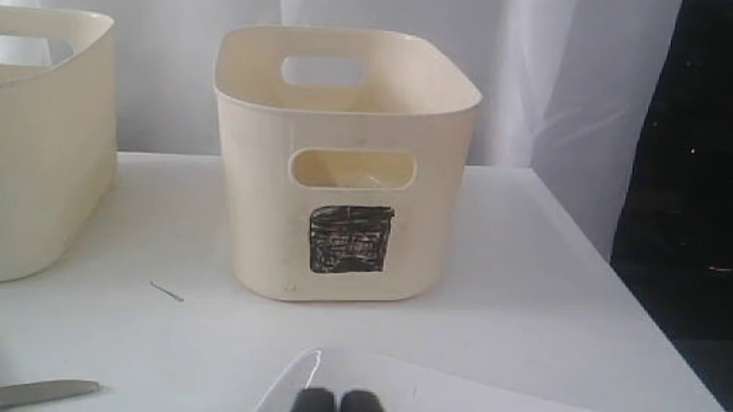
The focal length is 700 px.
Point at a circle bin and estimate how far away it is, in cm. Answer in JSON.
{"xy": [344, 173], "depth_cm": 63.0}
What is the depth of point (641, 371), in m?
0.422
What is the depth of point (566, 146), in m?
0.704
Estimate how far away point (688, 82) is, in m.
1.216
